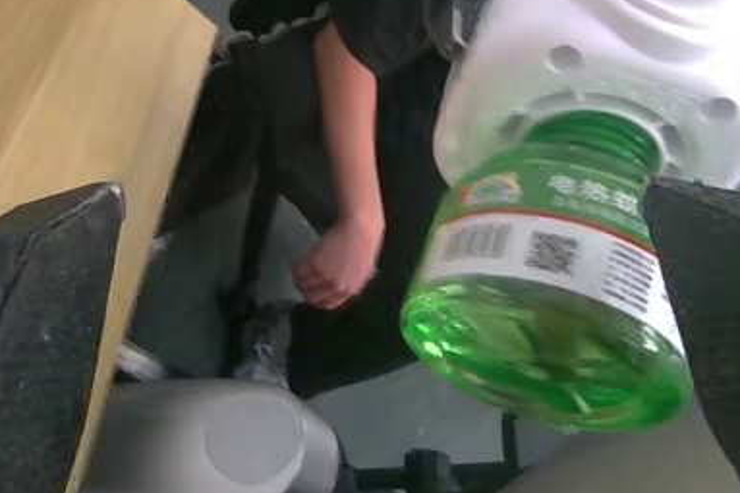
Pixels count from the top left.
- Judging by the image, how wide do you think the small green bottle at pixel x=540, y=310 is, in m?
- ~0.035 m
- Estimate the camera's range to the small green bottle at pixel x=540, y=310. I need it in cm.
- ~10.4 cm
